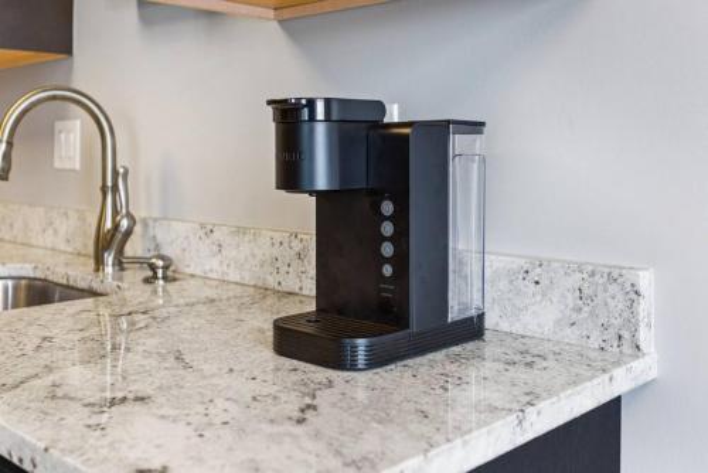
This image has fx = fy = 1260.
Prompt: Give me the longest visible dimension of the faucet handle at x=123, y=190. Measure in meters.
Response: roughly 0.09 metres

Prompt: Give me the longest visible dimension of the wall outlet cover at x=67, y=145. Measure in meters.
Response: roughly 0.11 metres

Prompt: Along its longest axis, how long is the coffee maker at x=383, y=231 in meters?
Response: roughly 0.34 metres

